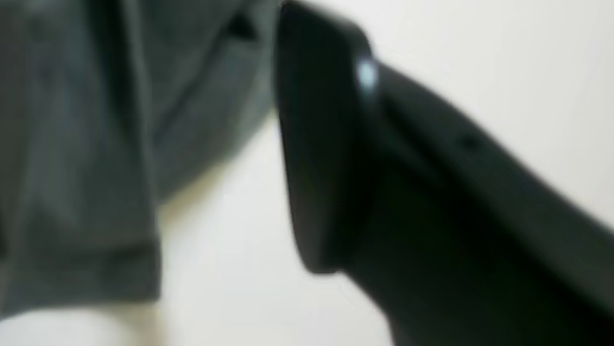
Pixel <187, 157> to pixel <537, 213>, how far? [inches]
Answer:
Roughly 4.0 inches
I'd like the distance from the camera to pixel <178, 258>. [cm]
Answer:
Roughly 19.0 centimeters
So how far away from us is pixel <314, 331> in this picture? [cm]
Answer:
Roughly 21.3 centimeters
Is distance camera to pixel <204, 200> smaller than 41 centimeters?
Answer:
Yep
